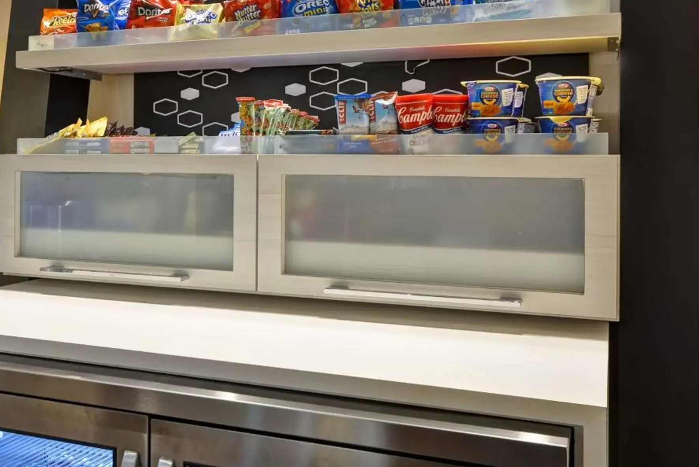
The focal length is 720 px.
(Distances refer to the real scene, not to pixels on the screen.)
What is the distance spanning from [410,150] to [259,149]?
0.35 metres

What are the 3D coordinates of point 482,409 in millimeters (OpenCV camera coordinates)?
(190, 252, 1071)

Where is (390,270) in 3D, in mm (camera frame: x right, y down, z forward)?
(86, 78, 1569)

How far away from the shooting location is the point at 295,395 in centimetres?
117

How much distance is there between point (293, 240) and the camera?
5.30 feet

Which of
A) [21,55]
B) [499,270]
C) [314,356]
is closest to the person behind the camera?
[314,356]

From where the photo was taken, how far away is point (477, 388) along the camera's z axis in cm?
108

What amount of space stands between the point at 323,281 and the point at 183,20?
719mm

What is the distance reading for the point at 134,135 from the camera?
6.01 ft

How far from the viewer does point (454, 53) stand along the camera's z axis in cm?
164

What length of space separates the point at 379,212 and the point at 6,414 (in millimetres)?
820

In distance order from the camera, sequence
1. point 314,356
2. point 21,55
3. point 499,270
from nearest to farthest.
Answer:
point 314,356 < point 499,270 < point 21,55

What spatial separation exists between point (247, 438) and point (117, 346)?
31 cm

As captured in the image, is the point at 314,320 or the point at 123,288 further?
the point at 123,288

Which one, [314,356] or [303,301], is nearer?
[314,356]

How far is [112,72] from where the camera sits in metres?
1.96

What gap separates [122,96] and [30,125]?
264 mm

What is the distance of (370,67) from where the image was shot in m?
1.78

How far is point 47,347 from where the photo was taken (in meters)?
1.33

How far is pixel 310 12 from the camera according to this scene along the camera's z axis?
5.24ft

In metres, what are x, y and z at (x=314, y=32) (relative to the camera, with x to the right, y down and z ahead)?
(-0.08, -0.44, 1.57)

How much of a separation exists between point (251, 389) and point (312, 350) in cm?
14

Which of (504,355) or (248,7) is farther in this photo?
(248,7)
